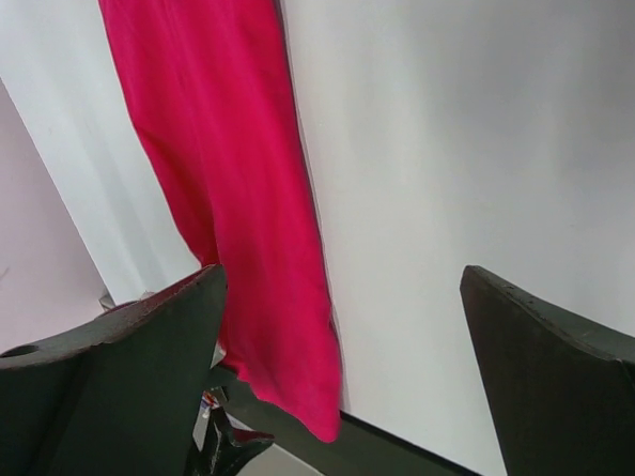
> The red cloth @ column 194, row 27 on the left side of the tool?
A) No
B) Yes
B)
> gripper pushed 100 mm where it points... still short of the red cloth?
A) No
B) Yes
B)
